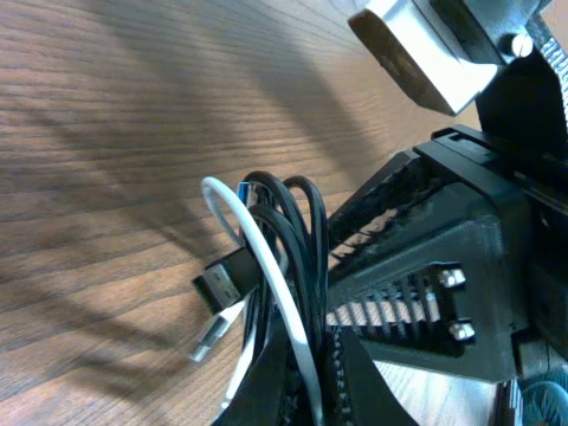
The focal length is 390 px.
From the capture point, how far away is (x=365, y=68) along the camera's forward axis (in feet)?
1.709

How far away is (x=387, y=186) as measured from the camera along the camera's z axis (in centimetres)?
14.3

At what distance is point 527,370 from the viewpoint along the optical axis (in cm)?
11.0

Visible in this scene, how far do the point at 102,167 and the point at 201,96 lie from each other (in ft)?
0.300

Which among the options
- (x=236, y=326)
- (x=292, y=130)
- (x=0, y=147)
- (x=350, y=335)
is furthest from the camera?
(x=292, y=130)

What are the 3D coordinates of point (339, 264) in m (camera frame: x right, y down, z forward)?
(0.018, 0.016, 0.121)

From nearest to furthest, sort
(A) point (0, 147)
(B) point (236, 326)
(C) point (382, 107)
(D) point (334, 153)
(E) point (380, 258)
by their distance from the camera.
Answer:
(E) point (380, 258)
(A) point (0, 147)
(B) point (236, 326)
(D) point (334, 153)
(C) point (382, 107)

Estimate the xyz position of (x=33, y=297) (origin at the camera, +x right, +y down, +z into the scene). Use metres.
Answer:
(-0.094, 0.032, 0.152)

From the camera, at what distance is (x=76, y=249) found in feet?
0.551

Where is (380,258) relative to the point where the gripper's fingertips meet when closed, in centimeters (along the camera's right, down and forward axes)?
(2.1, -2.1, 1.4)

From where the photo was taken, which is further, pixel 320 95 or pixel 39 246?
pixel 320 95

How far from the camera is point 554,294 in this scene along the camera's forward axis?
9.0 cm

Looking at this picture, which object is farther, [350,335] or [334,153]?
[334,153]

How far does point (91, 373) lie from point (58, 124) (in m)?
0.107

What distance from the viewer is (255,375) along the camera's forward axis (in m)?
0.069

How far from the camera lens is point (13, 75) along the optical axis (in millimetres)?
168

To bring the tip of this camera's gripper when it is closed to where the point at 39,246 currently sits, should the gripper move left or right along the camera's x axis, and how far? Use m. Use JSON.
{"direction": "left", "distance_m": 0.102}

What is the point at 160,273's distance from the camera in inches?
7.68

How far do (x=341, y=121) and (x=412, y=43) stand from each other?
32.1 centimetres

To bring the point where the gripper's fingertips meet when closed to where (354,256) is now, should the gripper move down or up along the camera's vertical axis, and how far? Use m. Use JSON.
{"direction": "up", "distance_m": 0.020}

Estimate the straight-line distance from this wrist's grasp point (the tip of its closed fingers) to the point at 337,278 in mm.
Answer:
27

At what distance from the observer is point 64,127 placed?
17.8 centimetres

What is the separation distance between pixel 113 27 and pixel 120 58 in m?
0.018

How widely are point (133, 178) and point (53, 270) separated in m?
0.058

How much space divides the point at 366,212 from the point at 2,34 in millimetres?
167

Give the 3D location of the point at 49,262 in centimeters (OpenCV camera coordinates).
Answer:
(-9.2, 1.9, 15.9)

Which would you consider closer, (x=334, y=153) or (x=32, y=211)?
(x=32, y=211)
